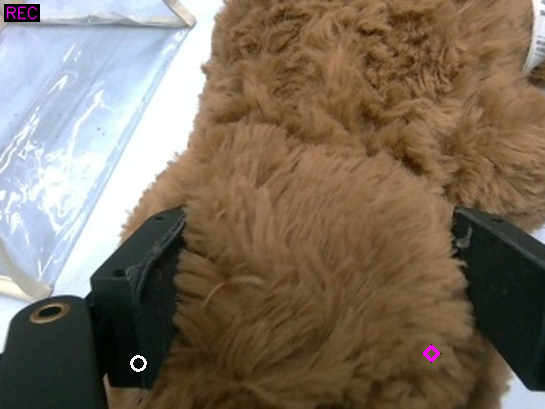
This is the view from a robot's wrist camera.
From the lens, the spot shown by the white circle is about 6.9 cm away.
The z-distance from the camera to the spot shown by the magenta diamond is 8.1 cm.
